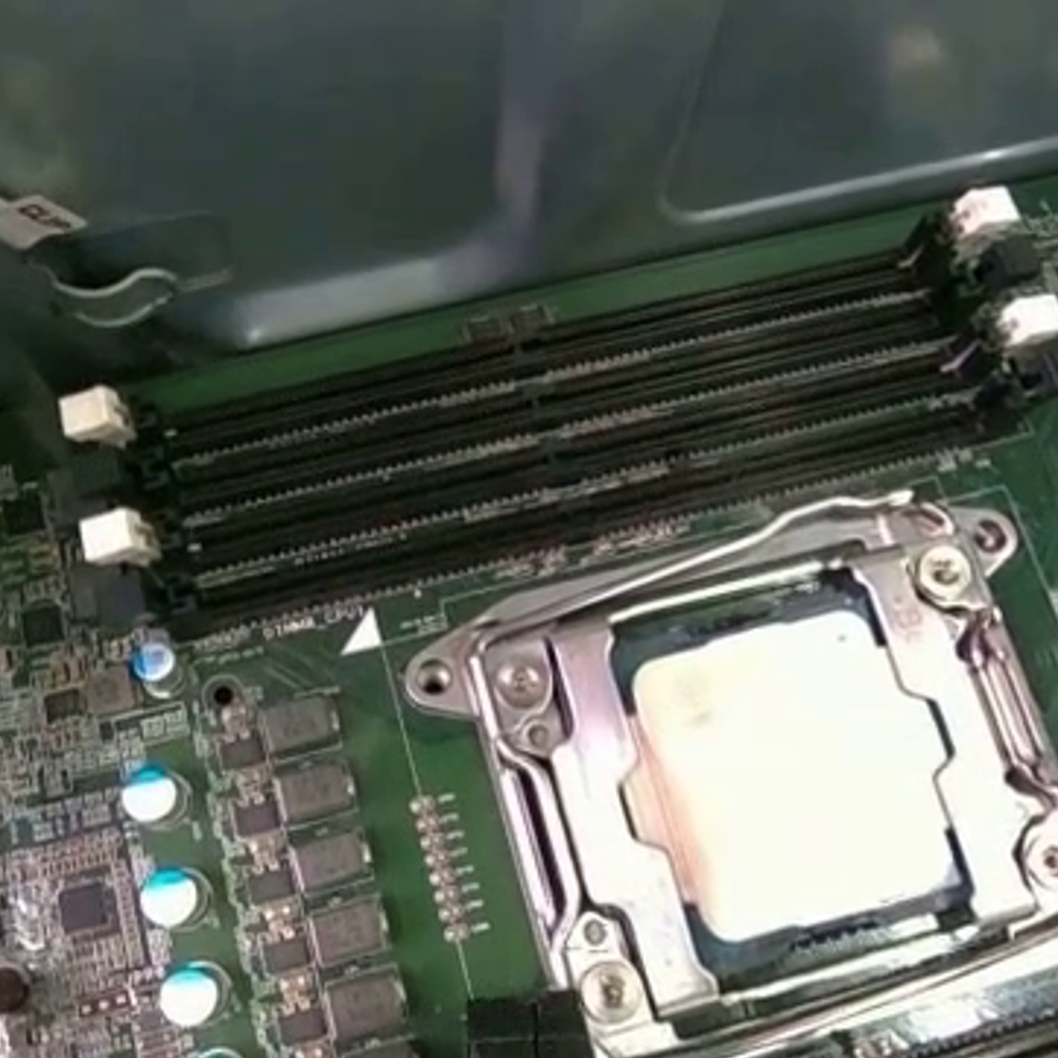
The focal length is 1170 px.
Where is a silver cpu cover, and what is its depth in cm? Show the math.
Position in the image: (790, 808)
Opposite edges: (525, 872), (1029, 693)
Apparent span = √((1029 - 525)² + (872 - 693)²) = 535 px
True span ≈ 8.2 cm
Depth = focal length × true span / apparent span = 1170 × 8.2 / 535 = 17.9 cm
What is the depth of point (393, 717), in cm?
18.0
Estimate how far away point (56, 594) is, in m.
0.18
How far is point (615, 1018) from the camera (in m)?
0.16
